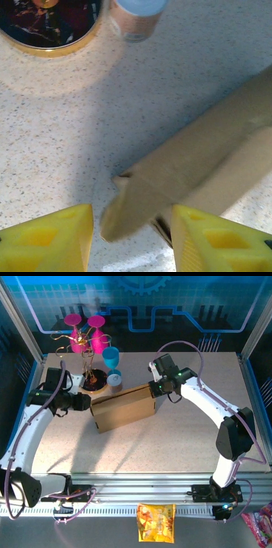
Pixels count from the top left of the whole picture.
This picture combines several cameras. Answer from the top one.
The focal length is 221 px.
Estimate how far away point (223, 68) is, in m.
0.346
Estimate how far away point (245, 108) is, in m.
0.162
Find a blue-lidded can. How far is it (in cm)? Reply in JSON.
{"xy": [137, 17], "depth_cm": 26.8}
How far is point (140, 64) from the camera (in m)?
0.324
